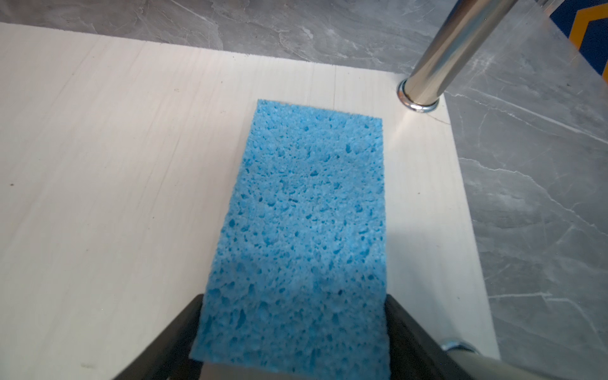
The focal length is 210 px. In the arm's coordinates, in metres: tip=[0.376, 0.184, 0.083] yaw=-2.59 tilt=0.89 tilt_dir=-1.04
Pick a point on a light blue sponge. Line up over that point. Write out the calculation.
Light blue sponge: at (306, 214)
Spot straight below the gripper: (294, 305)
Offset right in the picture ~ 0.006 m
Offset up in the picture ~ 0.036 m
Picture right, in the arm's axes = (cos(yaw), sin(yaw)) = (cos(-2.59), sin(-2.59)) = (-0.852, -0.524)
Picture up, in the arm's axes = (-sin(yaw), cos(yaw)) = (0.524, -0.852)
Move = offset right * picture right + offset up * picture up = 0.006 * (-0.852, -0.524) + 0.036 * (0.524, -0.852) = (0.014, -0.034) m
New position = tip + move = (0.376, 0.184) + (0.014, -0.034) = (0.390, 0.150) m
Distance to move = sqrt(0.014**2 + (-0.034)**2) = 0.037 m
Lined up already (within 0.02 m)? 0.037 >= 0.02, so no
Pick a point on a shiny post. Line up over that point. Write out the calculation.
Shiny post: at (440, 53)
Spot straight below the gripper: (294, 305)
Offset right in the picture ~ 0.087 m
Offset up in the picture ~ 0.124 m
Picture right, in the arm's axes = (cos(yaw), sin(yaw)) = (cos(-2.59), sin(-2.59)) = (-0.852, -0.524)
Picture up, in the arm's axes = (-sin(yaw), cos(yaw)) = (0.524, -0.852)
Move = offset right * picture right + offset up * picture up = 0.087 * (-0.852, -0.524) + 0.124 * (0.524, -0.852) = (-0.009, -0.151) m
New position = tip + move = (0.376, 0.184) + (-0.009, -0.151) = (0.367, 0.033) m
Distance to move = sqrt((-0.009)**2 + (-0.151)**2) = 0.151 m
Lined up already (within 0.02 m)? 0.151 >= 0.02, so no
